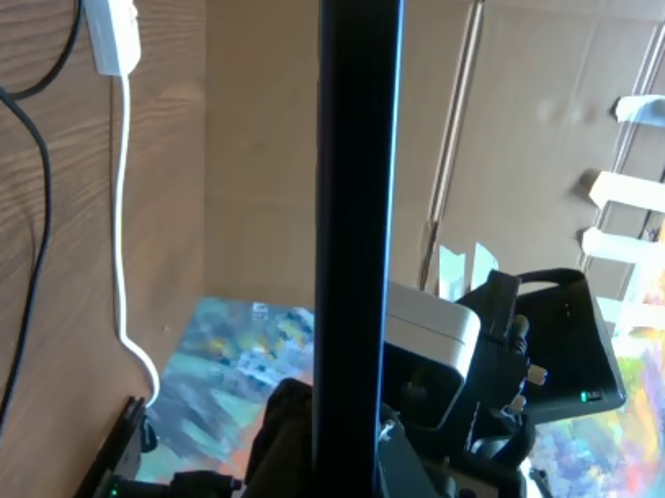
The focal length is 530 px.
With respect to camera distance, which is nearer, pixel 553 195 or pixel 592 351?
pixel 592 351

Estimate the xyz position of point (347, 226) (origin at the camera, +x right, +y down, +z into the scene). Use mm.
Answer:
(2, -3, 68)

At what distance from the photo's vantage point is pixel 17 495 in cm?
42.6

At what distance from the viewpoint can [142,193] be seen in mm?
659

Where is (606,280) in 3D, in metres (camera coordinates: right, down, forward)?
(0.556, 0.063, 1.084)

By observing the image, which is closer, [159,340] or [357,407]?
[357,407]

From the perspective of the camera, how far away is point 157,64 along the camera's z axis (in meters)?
0.667

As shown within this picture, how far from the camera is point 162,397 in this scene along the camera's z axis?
3.826ft

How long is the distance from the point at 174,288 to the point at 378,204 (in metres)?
0.830

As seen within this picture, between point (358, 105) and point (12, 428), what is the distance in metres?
0.461

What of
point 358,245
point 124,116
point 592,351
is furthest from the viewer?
point 124,116

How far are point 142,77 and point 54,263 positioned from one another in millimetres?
271

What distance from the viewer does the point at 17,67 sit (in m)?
0.373

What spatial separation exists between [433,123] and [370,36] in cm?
93.4

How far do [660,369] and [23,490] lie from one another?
4.048 feet

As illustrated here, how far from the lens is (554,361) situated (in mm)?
239

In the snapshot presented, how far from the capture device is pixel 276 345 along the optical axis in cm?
113.7

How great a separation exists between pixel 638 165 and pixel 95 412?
0.980 meters

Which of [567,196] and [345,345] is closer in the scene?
[345,345]

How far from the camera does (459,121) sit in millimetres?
958

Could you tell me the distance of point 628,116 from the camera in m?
0.950

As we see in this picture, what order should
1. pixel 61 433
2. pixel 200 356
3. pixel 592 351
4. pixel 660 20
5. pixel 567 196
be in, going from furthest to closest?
pixel 200 356
pixel 567 196
pixel 660 20
pixel 61 433
pixel 592 351

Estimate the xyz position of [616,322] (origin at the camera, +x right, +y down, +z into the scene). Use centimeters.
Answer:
(59.8, 15.5, 112.5)
